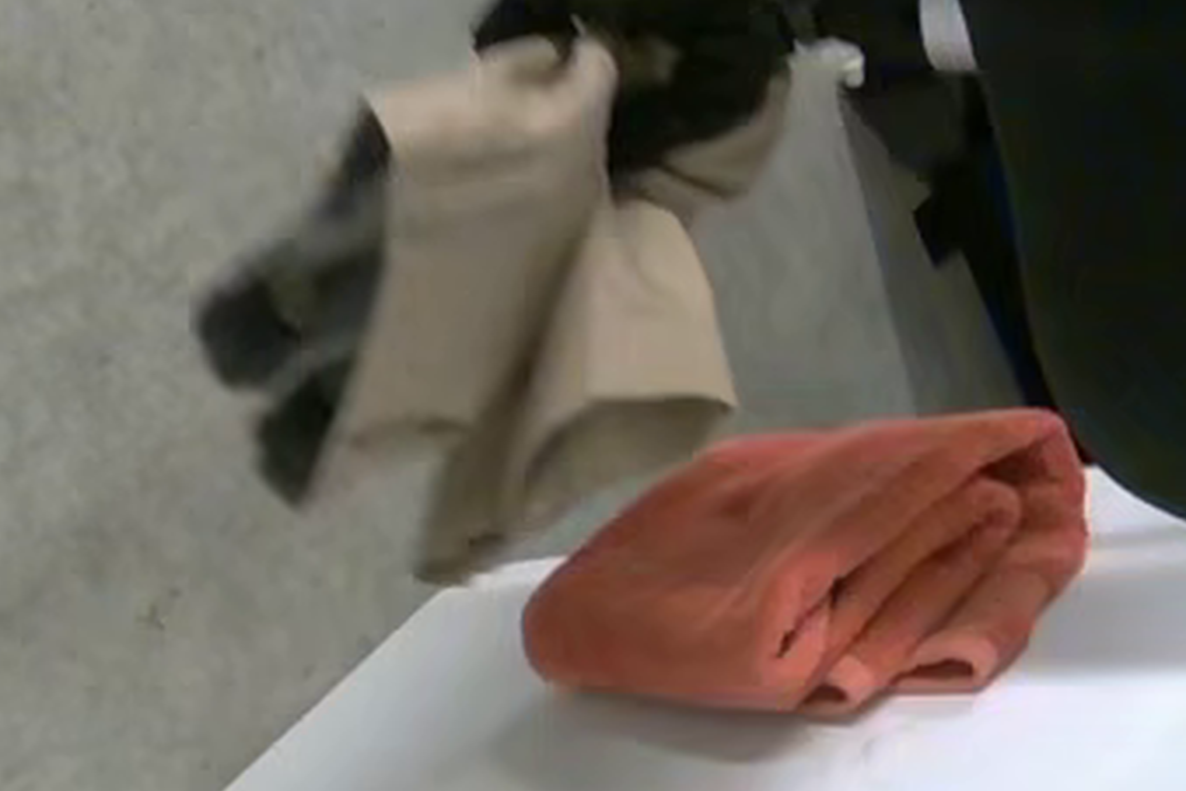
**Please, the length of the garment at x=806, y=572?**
0.253 meters

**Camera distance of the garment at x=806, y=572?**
0.554 meters

